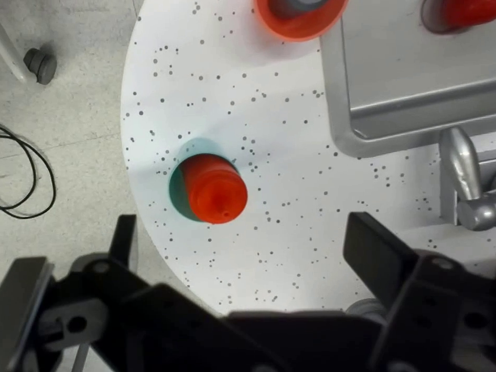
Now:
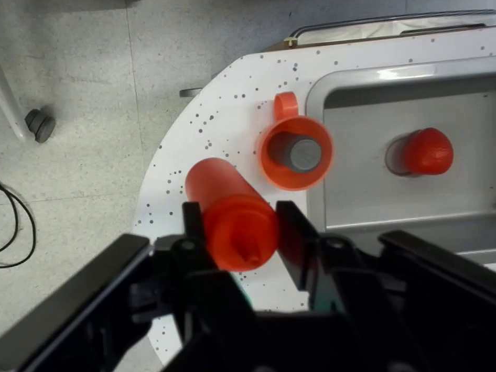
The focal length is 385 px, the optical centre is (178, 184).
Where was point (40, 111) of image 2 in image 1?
[38, 50]
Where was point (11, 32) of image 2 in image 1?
out of view
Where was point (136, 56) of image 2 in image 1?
out of view
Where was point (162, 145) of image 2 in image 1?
[141, 16]
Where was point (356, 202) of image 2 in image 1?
[387, 74]
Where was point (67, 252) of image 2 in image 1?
[88, 197]
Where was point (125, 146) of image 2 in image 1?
hidden
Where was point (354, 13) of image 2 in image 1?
out of view
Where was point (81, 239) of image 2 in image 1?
[100, 183]
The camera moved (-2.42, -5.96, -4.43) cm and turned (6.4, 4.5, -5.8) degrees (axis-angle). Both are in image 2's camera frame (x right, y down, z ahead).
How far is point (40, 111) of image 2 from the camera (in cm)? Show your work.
Same point in image 1: (38, 50)
Lens distortion: small
Without the rotation = (38, 50) rotated by (-6.4, -4.5, 5.8) degrees = (20, 79)
Parallax in y = 79 − 111 = -32 px
Pixels from centre = 79 − 184 = -105 px
Depth = (focal length × move down − pixels from centre × move ahead) / parallax = (385 × (-5.96) − (-105) × (-4.43)) / (-32) = (-2294.6 − 465.15) / (-32) = -2759.75 / (-32) = 86.2 cm
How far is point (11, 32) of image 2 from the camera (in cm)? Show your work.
Same point in image 1: out of view, so can't triangulate
Depth by eye ≈ 84.3 cm
